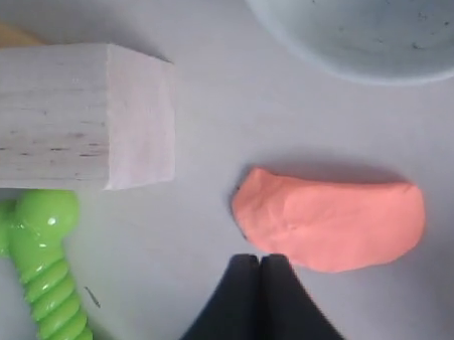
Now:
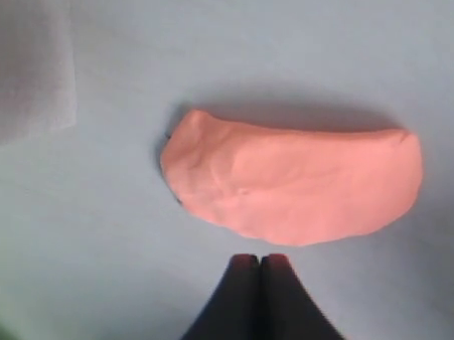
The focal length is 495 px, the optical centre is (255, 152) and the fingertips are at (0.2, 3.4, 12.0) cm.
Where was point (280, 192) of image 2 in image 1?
[318, 228]
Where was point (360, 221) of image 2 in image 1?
[379, 253]
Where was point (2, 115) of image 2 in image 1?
[133, 167]
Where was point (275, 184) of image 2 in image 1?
[314, 221]
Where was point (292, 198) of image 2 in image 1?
[327, 233]
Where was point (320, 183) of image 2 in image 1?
[347, 221]
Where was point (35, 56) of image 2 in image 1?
[152, 131]
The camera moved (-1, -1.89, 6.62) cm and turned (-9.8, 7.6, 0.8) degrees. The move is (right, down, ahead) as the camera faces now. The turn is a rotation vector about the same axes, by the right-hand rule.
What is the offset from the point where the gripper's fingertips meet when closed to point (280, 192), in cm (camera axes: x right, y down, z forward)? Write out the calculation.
In image 1: (318, 228)
Lens distortion: small
With the camera's turn undone = (318, 228) rotated by (9.8, -7.6, -0.8) degrees = (252, 142)
Disparity in y = 142 - 192 = -50 px
Pixels from centre = 142 - 152 = -10 px
Depth = (focal length * move down - pixels from centre * move ahead) / disparity = (495 * (-1.89) - (-10) * 6.62) / (-50) = (-935.55 - (-66.2)) / (-50) = -869.35 / (-50) = 17.4 cm
Right of the camera = (x - centre x) * depth / focal length = (280 - 255) * 17.4 / 495 = 0.9 cm
Down from the camera = (y - centre y) * depth / focal length = (192 - 152) * 17.4 / 495 = 1.4 cm
From the fingertips = (right, down, depth) - fingertips = (0.9, 1.4, 17.4) - (0.2, 3.4, 12.0) = (0.7, -2.0, 5.4) cm
Between the fingers? no
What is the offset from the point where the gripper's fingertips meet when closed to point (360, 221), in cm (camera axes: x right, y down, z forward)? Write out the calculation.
In image 1: (379, 253)
Lens distortion: small
With the camera's turn undone = (379, 253) rotated by (9.8, -7.6, -0.8) degrees = (310, 164)
Disparity in y = 164 - 221 = -57 px
Pixels from centre = 164 - 152 = 12 px
Depth = (focal length * move down - pixels from centre * move ahead) / disparity = (495 * (-1.89) - 12 * 6.62) / (-57) = (-935.55 - 79.44) / (-57) = -1014.99 / (-57) = 17.8 cm
Right of the camera = (x - centre x) * depth / focal length = (360 - 255) * 17.8 / 495 = 3.8 cm
Down from the camera = (y - centre y) * depth / focal length = (221 - 152) * 17.8 / 495 = 2.5 cm
From the fingertips = (right, down, depth) - fingertips = (3.8, 2.5, 17.8) - (0.2, 3.4, 12.0) = (3.6, -0.9, 5.8) cm
Between the fingers? no
